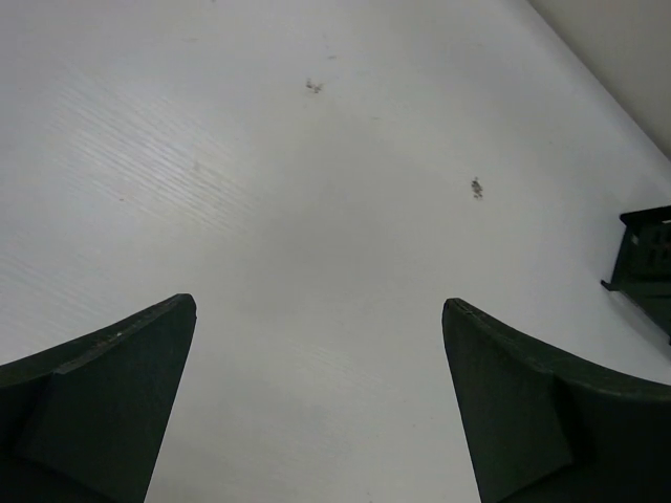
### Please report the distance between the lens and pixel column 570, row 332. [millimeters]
Roughly 472 mm from the viewpoint.

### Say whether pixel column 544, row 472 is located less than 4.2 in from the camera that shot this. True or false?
True.

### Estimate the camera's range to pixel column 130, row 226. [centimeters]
I'd say 28.4 cm.

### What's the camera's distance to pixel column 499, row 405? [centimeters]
I'd estimate 9.9 cm.

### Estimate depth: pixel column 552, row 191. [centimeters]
48.2 cm.

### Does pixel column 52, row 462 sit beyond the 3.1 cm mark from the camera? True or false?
True.

